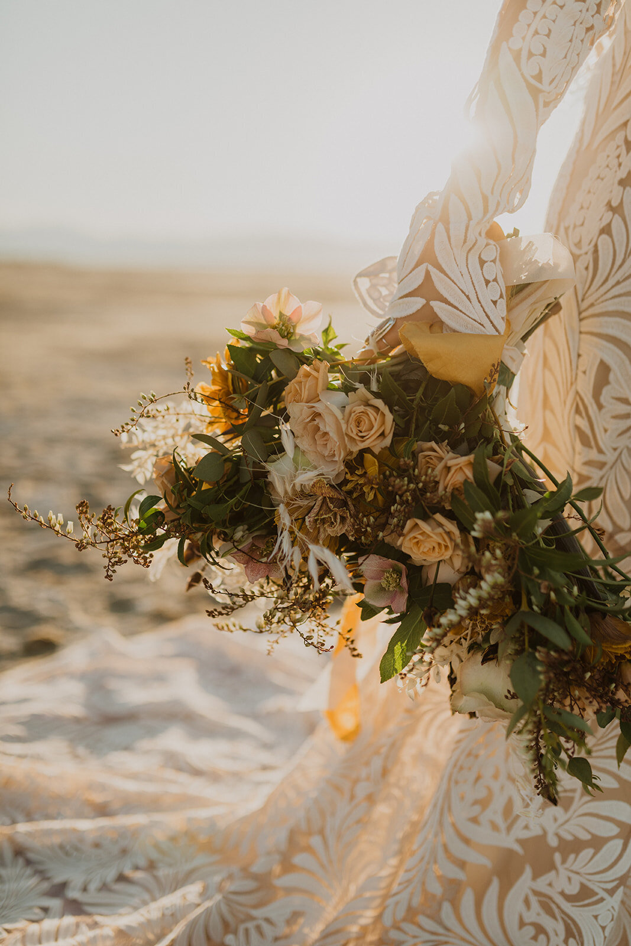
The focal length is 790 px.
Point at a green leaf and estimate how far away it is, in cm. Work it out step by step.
Location: (402, 643)
Edges: (382, 682), (420, 608)
Size in the image = sqrt((420 - 382)^2 + (682 - 608)^2) = 83 px
Physical size: about 6.4 cm
Depth = focal length * physical size / size in the image = 790 * 6.4 / 83 = 60.9 cm
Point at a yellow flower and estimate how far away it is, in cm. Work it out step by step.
Location: (222, 394)
Edges: (217, 353), (226, 430)
Size in the image = sqrt((226 - 217)^2 + (430 - 353)^2) = 78 px
Physical size: about 6.7 cm
Depth = focal length * physical size / size in the image = 790 * 6.7 / 78 = 67.9 cm
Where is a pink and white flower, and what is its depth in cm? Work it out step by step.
Location: (284, 321)
Edges: (243, 319), (321, 324)
Size in the image = sqrt((321 - 243)^2 + (324 - 319)^2) = 78 px
Physical size: about 6.6 cm
Depth = focal length * physical size / size in the image = 790 * 6.6 / 78 = 66.8 cm
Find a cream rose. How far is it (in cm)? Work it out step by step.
Location: (322, 433)
Edges: (314, 403), (334, 482)
Size in the image = sqrt((334 - 314)^2 + (482 - 403)^2) = 81 px
Physical size: about 6.1 cm
Depth = focal length * physical size / size in the image = 790 * 6.1 / 81 = 59.5 cm
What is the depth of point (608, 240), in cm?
78.2
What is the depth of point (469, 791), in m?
0.89
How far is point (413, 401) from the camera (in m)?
0.62
